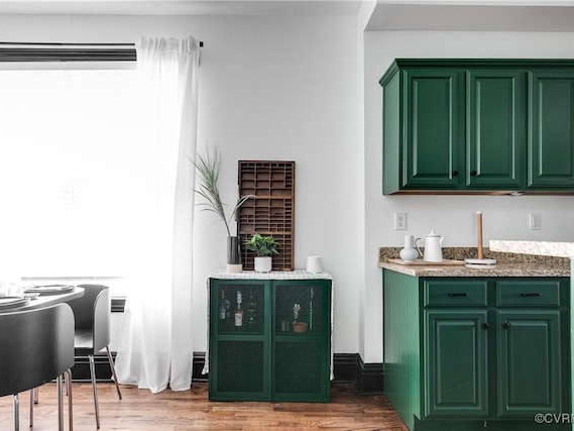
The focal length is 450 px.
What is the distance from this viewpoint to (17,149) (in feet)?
10.8

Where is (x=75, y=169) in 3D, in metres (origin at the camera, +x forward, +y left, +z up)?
(3.29, 1.57, 0.34)

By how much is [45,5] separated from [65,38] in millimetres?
239

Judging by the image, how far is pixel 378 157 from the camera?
3103mm

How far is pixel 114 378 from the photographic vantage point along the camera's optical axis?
2.92 metres

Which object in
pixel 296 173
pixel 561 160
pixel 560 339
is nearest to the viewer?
pixel 560 339

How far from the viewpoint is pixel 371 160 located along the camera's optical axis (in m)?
3.10

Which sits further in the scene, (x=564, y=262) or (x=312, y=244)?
(x=312, y=244)

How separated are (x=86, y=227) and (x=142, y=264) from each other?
58 centimetres

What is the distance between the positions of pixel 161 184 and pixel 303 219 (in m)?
1.03

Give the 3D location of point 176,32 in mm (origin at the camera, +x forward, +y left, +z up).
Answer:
(3306, 820, 1348)

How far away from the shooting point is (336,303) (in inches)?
130

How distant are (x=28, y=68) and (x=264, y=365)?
9.01ft

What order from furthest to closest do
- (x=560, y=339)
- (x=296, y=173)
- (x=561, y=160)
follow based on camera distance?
(x=296, y=173), (x=561, y=160), (x=560, y=339)

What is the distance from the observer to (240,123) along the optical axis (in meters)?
3.29

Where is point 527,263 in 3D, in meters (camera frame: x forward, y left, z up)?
(2.98, -1.56, -0.32)

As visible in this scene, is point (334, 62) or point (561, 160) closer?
point (561, 160)

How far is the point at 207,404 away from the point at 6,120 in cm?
251

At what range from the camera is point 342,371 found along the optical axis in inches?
128

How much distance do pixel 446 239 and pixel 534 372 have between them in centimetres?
99

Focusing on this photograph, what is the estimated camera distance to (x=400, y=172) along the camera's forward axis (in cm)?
277

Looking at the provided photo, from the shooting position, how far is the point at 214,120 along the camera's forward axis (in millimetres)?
3284

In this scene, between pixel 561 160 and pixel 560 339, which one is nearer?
pixel 560 339
